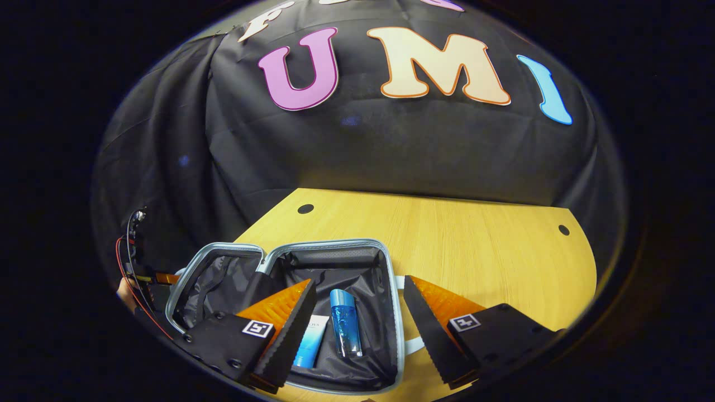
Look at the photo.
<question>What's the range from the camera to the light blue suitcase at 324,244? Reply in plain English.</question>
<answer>It's roughly 326 mm from the lens.</answer>
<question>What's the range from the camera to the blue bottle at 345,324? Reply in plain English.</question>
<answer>It's roughly 217 mm from the lens.</answer>
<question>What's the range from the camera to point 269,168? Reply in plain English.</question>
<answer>It's roughly 618 mm from the lens.</answer>
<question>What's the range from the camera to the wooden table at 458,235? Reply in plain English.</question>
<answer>It's roughly 390 mm from the lens.</answer>
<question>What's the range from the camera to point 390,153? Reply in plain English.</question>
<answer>It's roughly 486 mm from the lens.</answer>
